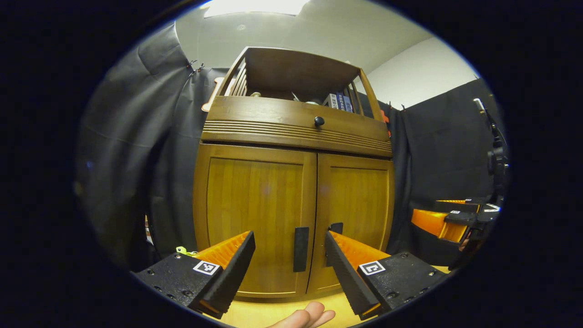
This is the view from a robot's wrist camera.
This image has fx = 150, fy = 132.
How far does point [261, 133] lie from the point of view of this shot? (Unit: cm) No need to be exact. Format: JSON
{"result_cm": 32}
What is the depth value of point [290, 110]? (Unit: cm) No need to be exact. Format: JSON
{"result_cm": 35}
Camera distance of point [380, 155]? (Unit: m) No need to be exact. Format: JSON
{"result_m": 0.38}
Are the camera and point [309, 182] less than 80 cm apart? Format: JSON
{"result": true}
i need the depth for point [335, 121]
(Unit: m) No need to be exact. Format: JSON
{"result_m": 0.37}
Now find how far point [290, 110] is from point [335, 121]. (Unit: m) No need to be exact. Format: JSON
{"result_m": 0.13}
